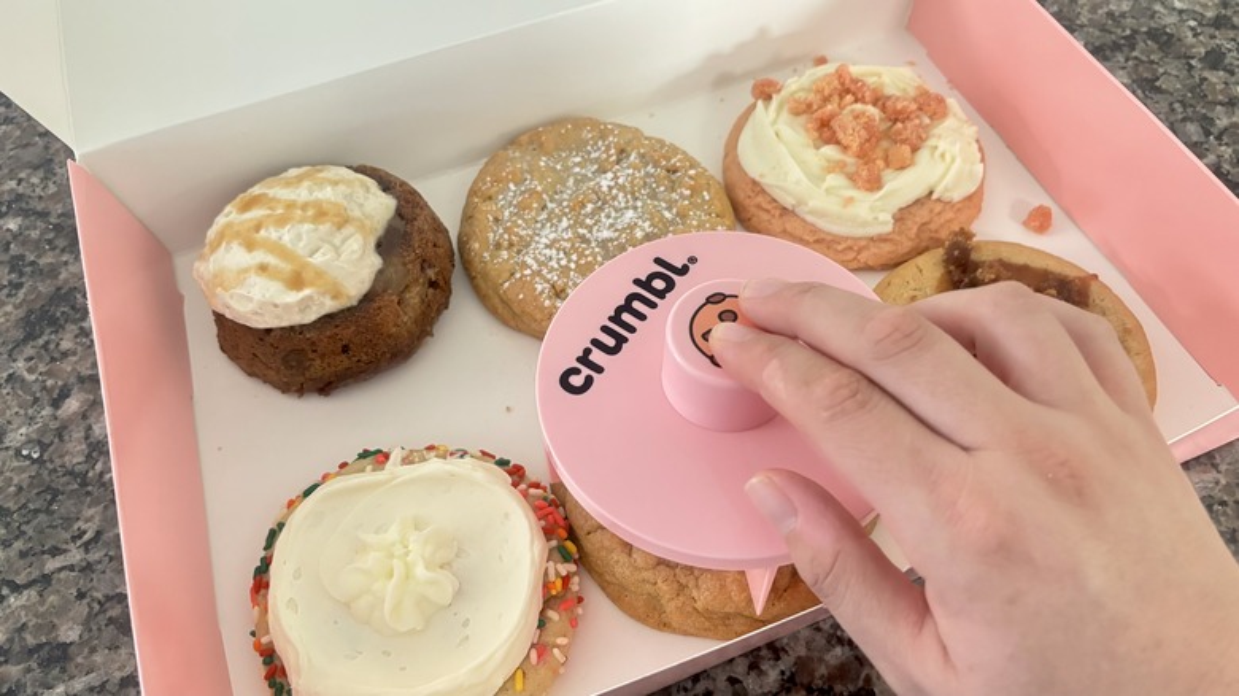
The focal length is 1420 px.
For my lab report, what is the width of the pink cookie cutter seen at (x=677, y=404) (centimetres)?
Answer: 10.2 centimetres.
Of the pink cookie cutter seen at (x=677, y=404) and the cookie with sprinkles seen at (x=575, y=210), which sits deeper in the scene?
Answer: The cookie with sprinkles.
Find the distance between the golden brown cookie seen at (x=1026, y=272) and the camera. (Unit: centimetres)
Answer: 51.9 centimetres.
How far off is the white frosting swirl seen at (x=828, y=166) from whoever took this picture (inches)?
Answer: 21.4 inches.
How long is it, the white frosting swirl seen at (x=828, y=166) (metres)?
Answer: 0.095 metres.
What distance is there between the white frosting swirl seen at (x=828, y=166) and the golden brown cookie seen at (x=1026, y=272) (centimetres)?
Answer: 8.4 centimetres.
